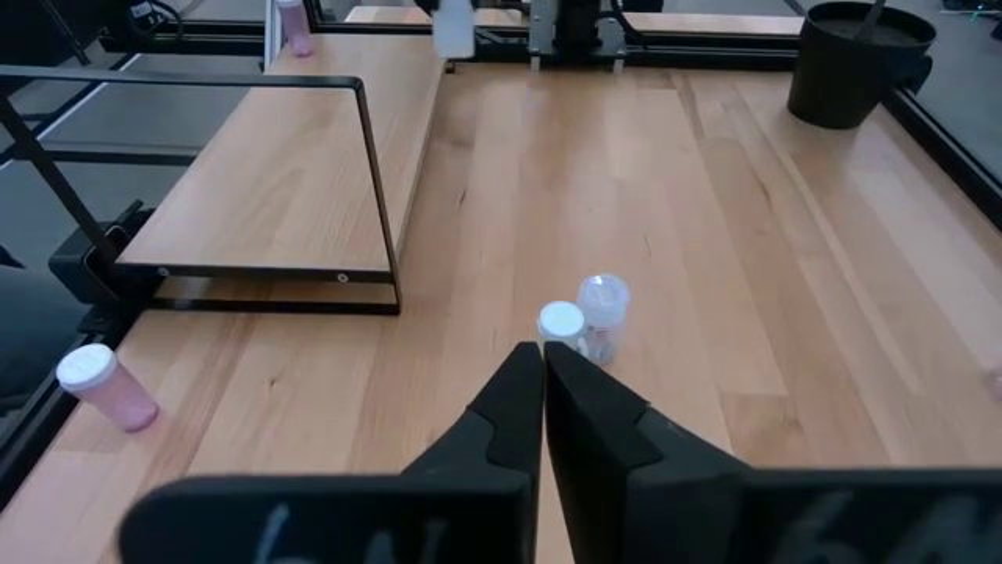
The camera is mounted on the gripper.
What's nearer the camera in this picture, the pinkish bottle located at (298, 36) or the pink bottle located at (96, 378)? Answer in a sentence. The pink bottle is closer to the camera.
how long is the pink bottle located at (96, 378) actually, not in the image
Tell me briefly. 0.064 m.
